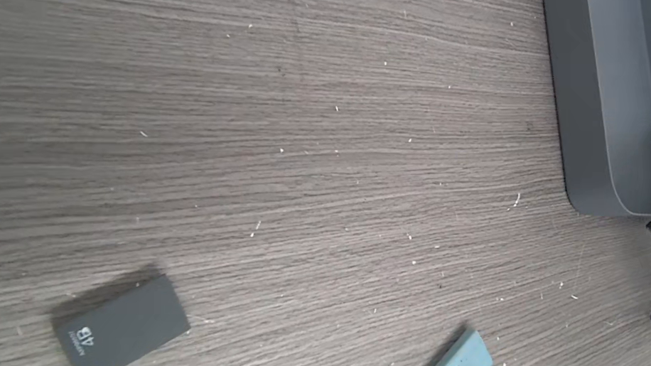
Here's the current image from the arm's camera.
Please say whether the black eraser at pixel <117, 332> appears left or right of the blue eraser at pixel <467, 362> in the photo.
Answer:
Left.
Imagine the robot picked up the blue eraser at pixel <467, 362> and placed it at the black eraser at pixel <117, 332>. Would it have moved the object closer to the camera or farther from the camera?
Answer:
Closer.
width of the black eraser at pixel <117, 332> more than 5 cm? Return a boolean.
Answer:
False
